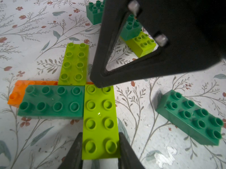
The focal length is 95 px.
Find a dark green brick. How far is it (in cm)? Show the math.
Pixel: (52, 101)
Edge pixels: (21, 101), (83, 102)
Apparent span = sqrt((83 - 21)**2 + (102 - 101)**2) = 62 px
Physical span ~ 5.9 cm
Depth = focal length * physical span / apparent span = 95 * 5.9 / 62 = 9.0 cm
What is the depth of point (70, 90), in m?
0.101
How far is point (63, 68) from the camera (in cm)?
11.5
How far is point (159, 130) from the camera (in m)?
0.122
